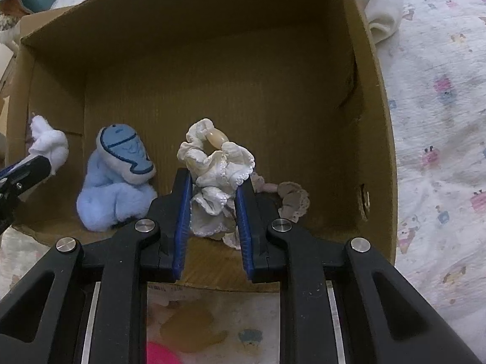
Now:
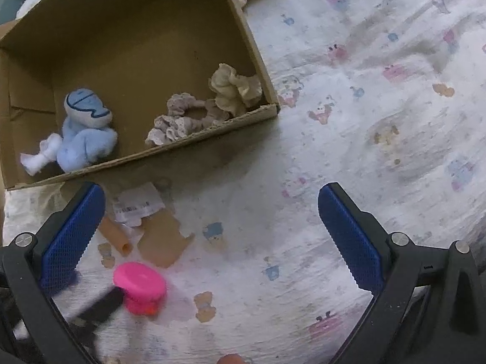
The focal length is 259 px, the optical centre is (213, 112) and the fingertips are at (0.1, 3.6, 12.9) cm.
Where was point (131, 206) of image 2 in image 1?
[160, 286]
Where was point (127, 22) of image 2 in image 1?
[194, 50]
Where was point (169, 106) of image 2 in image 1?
[233, 185]
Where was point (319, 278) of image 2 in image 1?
out of view
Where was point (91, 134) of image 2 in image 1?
[125, 192]
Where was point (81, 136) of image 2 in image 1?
[112, 191]
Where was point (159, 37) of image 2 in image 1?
[233, 84]
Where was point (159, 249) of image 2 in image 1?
[183, 338]
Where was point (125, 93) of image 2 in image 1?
[176, 145]
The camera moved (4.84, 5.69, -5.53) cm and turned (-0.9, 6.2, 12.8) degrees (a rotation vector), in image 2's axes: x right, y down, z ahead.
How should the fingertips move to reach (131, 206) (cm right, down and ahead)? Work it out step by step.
In image 1: (160, 286)
Lens distortion: too large to triangulate
Depth by eye ≈ 22.5 cm
Right of the camera ≈ -7.8 cm
Down from the camera ≈ 9.0 cm
Offset = (right, down, depth) − fingertips = (-7.8, 9.0, 22.5) − (0.1, 3.6, 12.9) = (-7.9, 5.4, 9.6) cm
Between the fingers? no
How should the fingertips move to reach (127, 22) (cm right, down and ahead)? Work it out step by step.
In image 1: (194, 50)
Lens distortion: too large to triangulate
Depth by eye ≈ 29.2 cm
Right of the camera ≈ -10.6 cm
Down from the camera ≈ -11.0 cm
Offset = (right, down, depth) − fingertips = (-10.6, -11.0, 29.2) − (0.1, 3.6, 12.9) = (-10.7, -14.6, 16.3) cm
Between the fingers? no
